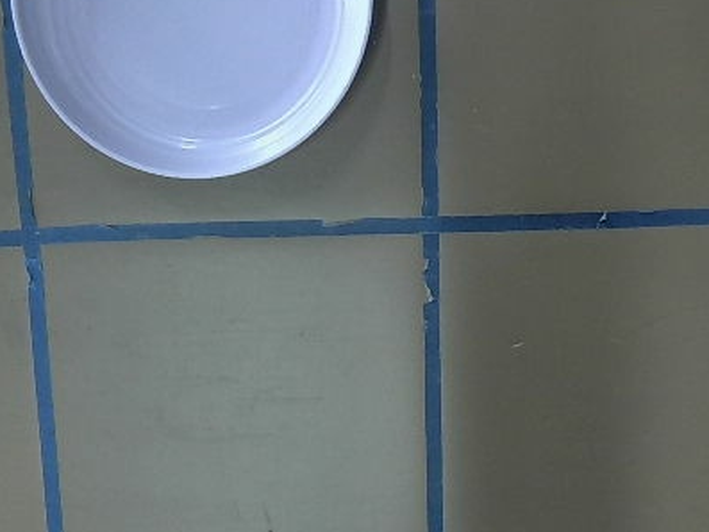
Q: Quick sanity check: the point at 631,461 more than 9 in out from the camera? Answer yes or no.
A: Yes
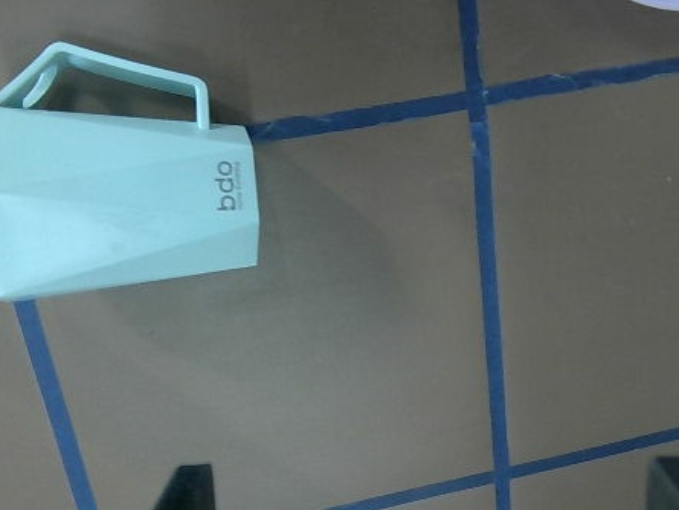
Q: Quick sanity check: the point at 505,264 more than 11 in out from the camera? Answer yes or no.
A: Yes
